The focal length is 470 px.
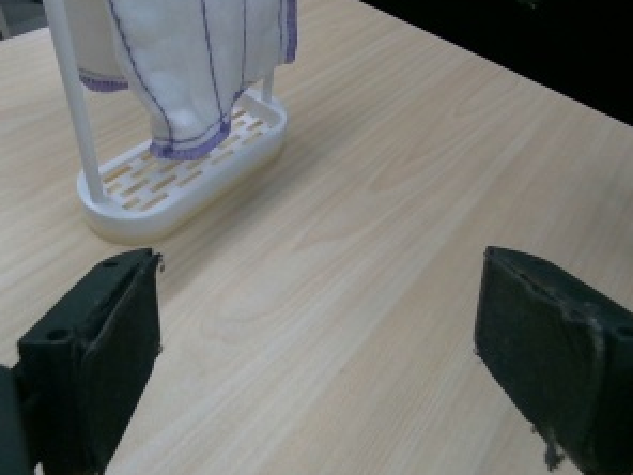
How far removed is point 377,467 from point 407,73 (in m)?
0.376

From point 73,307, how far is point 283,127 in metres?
0.286

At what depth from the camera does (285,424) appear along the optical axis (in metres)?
0.228

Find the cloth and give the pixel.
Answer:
(184, 58)

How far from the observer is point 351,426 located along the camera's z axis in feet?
0.767

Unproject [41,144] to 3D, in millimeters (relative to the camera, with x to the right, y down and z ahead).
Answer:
(-199, -67, 321)

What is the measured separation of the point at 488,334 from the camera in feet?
0.310

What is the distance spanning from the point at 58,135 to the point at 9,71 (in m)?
0.100

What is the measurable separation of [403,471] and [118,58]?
9.15 inches

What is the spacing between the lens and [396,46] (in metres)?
0.509

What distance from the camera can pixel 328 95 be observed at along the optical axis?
1.395ft

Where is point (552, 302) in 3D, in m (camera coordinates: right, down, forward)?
(0.038, 0.011, 0.077)

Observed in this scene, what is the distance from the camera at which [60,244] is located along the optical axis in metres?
0.269

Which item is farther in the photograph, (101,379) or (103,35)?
(103,35)

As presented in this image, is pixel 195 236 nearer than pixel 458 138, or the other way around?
pixel 195 236

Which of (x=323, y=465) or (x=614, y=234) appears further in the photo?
(x=614, y=234)

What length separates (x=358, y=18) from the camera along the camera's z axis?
1.774 feet

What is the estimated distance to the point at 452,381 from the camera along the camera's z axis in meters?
0.261
